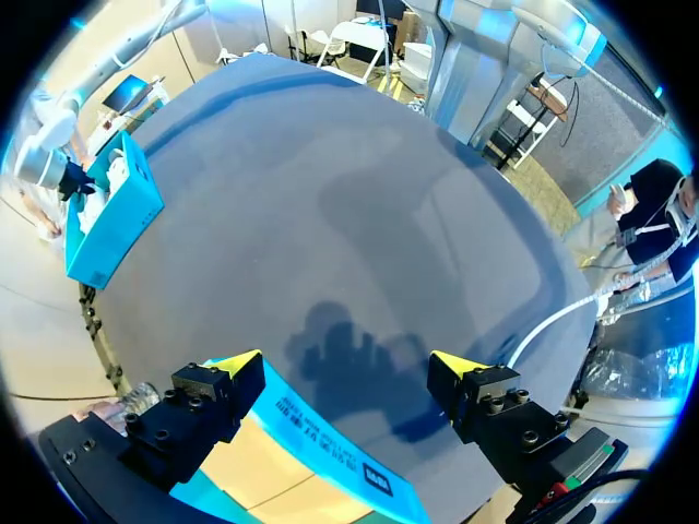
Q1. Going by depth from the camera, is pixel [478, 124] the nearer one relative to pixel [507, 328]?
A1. no

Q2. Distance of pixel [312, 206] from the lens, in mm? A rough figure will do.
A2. I'd estimate 405 millimetres.

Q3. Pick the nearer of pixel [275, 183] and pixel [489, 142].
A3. That's pixel [275, 183].

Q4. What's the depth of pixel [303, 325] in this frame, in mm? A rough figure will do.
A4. It's 346 millimetres away.

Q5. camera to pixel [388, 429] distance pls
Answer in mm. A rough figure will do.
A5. Depth: 299 millimetres.

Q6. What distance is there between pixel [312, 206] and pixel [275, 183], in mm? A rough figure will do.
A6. I get 97 millimetres.

